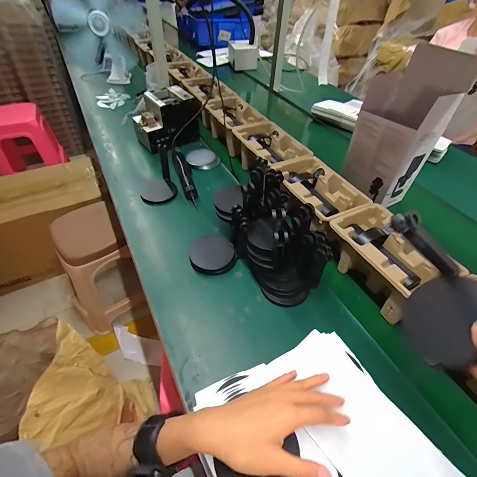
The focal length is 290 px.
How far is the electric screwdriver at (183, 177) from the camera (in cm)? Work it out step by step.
Edge pixels: (174, 149), (196, 206)
Physical size across the line of sight ~ 18.0 cm
Apparent size = sqrt((196 - 174)**2 + (206 - 149)**2) = 61 px
Distance = focal length * physical size / apparent size = 290 * 18.0 / 61 = 85.6 cm
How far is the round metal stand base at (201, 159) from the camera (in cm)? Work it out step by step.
Edge pixels: (185, 159), (219, 159)
Physical size across the line of sight ~ 10.9 cm
Apparent size = 219 - 185 = 34 px
Distance = focal length * physical size / apparent size = 290 * 10.9 / 34 = 93.0 cm
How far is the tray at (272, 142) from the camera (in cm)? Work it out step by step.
Edge pixels: (242, 168), (312, 152)
Physical size across the line of sight ~ 21.6 cm
Apparent size = sqrt((312 - 242)**2 + (168 - 152)**2) = 72 px
Distance = focal length * physical size / apparent size = 290 * 21.6 / 72 = 87.0 cm
